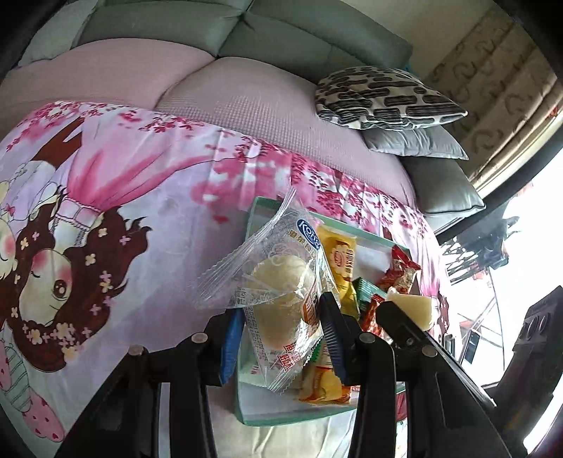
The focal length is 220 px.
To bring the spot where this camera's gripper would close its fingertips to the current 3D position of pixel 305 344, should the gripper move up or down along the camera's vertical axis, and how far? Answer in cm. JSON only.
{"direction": "down", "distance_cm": 2.4}

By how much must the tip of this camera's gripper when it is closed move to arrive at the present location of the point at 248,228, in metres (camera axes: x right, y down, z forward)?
(-0.032, -0.049, 0.083)

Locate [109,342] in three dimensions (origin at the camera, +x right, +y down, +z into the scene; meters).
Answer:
(-0.149, 0.087, 0.128)

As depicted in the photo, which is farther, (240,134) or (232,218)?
(240,134)

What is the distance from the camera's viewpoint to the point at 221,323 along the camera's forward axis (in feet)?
0.295

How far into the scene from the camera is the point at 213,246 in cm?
21.8

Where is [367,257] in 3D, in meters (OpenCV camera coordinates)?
(0.136, 0.024, 0.318)

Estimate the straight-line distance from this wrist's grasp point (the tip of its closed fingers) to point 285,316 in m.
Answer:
0.026

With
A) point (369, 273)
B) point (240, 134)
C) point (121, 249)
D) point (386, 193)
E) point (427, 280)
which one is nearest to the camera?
point (121, 249)

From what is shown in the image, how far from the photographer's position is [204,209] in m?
0.234

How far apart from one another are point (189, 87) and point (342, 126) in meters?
0.388

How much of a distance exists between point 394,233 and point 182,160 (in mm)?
400

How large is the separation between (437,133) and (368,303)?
2.100 ft

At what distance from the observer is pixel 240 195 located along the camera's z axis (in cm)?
26.5

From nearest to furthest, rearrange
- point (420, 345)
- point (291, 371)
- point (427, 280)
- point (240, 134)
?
point (420, 345)
point (291, 371)
point (240, 134)
point (427, 280)

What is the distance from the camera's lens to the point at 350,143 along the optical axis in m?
0.474

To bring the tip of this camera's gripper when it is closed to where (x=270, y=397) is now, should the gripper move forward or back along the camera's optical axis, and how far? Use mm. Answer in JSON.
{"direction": "forward", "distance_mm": 36}

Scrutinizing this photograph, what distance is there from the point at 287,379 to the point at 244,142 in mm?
327

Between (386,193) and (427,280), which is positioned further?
(386,193)

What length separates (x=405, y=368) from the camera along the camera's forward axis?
0.207ft

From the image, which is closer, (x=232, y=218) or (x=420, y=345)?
(x=420, y=345)

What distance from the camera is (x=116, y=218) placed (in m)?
0.178

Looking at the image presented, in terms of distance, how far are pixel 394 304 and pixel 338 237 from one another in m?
0.125

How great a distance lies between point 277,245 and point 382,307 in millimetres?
91

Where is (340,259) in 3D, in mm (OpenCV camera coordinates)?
(64, 18, 225)

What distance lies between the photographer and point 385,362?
6.1 cm

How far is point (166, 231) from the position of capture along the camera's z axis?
0.201m
